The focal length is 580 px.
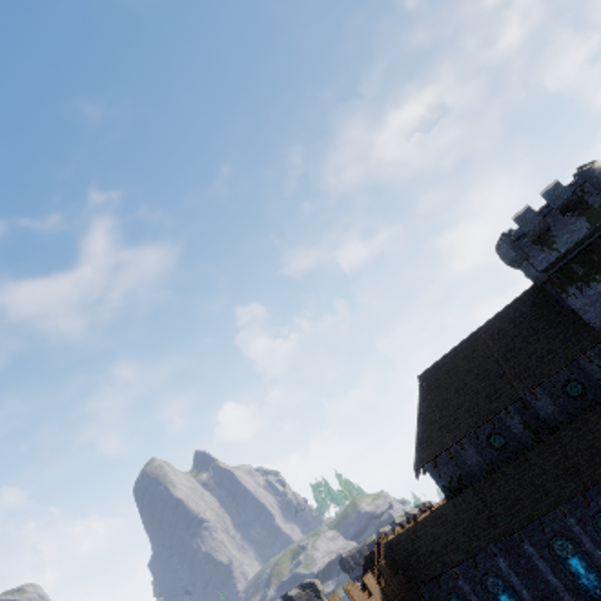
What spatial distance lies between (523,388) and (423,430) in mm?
8063

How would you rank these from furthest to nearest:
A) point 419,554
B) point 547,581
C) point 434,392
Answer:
point 434,392
point 419,554
point 547,581

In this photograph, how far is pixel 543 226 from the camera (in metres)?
39.5

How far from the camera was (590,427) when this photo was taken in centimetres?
3730

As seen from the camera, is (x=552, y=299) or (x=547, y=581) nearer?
(x=547, y=581)

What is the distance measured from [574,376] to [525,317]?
5190mm

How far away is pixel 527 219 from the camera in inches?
1568

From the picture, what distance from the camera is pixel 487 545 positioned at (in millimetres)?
38731

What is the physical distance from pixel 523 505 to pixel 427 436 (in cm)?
824

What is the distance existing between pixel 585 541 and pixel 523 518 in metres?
3.25

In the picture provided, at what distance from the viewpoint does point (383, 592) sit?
1499 inches

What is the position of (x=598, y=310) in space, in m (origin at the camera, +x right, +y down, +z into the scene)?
(17.82, 0.51, 38.86)

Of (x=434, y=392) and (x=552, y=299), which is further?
(x=434, y=392)

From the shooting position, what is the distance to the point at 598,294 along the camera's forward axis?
38.9 meters

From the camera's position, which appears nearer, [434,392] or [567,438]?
[567,438]

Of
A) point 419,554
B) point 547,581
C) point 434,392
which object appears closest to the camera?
point 547,581

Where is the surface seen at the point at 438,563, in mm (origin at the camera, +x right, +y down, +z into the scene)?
(8607, 17249, 40602)

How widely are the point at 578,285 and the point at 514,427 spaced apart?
10.0 metres

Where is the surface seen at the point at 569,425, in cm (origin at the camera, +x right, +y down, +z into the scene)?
(1581, 747, 3826)

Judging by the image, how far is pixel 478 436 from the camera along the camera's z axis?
41962 mm

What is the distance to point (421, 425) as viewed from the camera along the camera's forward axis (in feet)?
149

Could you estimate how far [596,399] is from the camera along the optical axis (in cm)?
3890

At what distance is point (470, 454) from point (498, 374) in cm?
583
